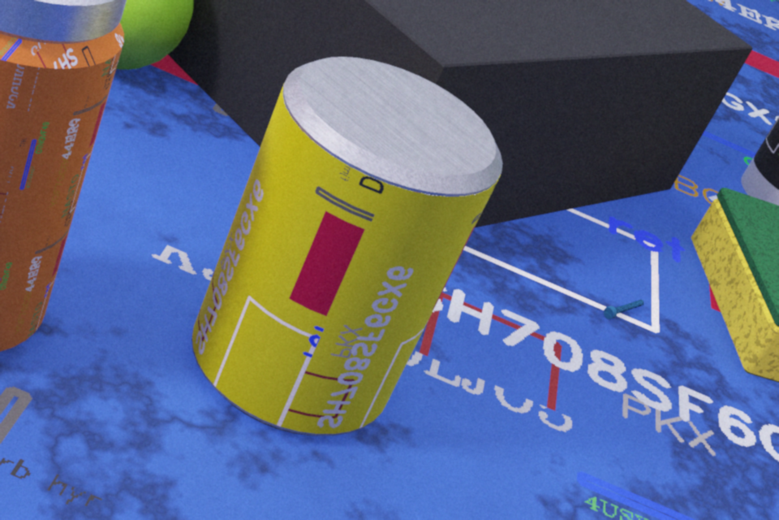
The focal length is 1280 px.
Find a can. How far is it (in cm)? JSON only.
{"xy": [342, 244], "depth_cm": 38.6}
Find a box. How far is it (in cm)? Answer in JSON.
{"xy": [514, 64], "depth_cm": 52.3}
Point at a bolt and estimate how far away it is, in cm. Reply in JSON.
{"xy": [613, 311], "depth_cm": 56.7}
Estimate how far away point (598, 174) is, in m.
0.637
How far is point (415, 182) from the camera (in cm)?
37.5
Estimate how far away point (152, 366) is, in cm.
43.3
